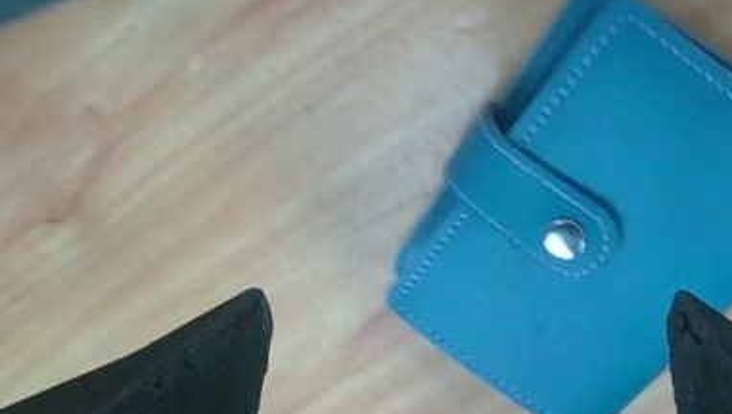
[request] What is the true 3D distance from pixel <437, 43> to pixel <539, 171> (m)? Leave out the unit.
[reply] 0.046
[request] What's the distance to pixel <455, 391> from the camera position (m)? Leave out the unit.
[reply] 0.259
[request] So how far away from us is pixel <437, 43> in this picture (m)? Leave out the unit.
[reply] 0.207
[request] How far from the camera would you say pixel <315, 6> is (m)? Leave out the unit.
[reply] 0.215
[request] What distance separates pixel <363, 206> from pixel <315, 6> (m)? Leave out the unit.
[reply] 0.057
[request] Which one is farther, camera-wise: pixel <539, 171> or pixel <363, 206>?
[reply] pixel <363, 206>
